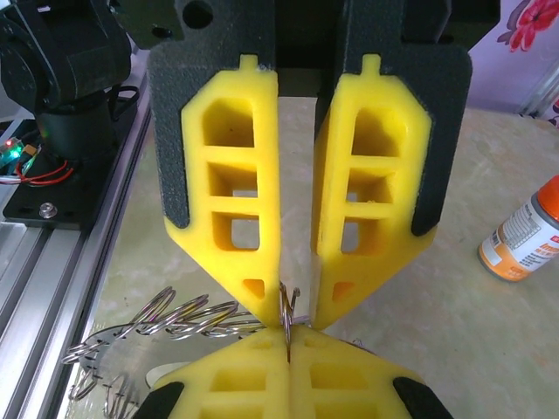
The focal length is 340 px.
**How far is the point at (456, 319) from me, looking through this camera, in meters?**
About 0.310 m

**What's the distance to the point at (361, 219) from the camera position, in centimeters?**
About 8.1 cm

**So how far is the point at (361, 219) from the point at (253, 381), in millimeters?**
About 43 mm

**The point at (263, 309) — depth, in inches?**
About 3.3 in

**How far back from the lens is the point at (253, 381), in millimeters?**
About 70 mm

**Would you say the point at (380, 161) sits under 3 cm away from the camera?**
No

